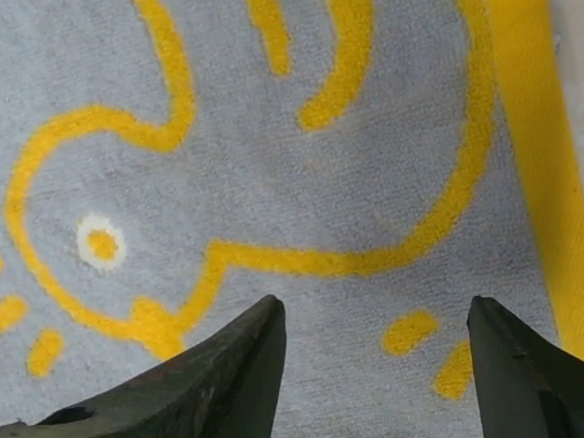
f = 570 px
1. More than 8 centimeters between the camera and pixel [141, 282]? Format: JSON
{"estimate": true}
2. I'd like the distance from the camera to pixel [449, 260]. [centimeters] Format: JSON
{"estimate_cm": 15.9}
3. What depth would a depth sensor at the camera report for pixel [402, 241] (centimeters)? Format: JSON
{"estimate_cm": 16.3}
